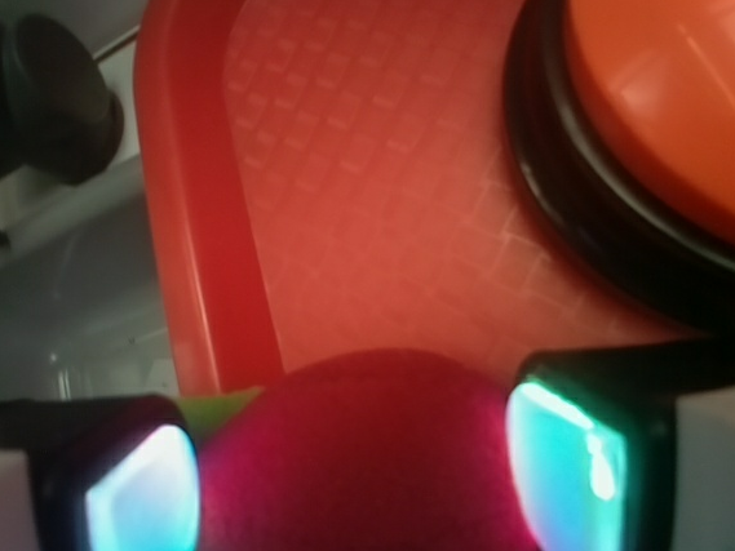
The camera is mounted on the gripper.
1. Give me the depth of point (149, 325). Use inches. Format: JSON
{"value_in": 6.8}
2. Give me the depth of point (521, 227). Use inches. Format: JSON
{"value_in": 3.2}
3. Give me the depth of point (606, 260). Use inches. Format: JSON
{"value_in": 2.6}
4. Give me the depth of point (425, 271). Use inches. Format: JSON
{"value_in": 3.4}
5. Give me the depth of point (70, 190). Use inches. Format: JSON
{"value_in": 5.2}
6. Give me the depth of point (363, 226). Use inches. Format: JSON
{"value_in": 3.6}
